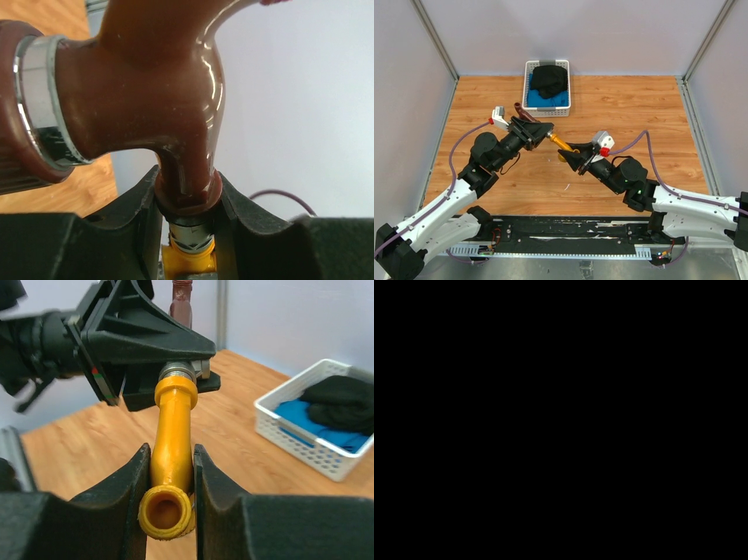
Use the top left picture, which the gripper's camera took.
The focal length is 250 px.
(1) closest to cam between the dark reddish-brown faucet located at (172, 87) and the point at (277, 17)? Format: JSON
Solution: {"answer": "dark reddish-brown faucet located at (172, 87)"}
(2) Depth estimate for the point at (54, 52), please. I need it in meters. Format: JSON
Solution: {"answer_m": 0.063}
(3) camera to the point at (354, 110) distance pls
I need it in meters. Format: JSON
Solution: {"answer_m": 0.738}
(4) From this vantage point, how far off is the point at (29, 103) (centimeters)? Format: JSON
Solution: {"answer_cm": 6.1}
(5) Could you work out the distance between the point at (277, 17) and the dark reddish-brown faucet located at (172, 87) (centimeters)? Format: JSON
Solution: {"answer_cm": 84.3}
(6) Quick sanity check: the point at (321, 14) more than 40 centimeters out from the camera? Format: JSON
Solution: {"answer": true}
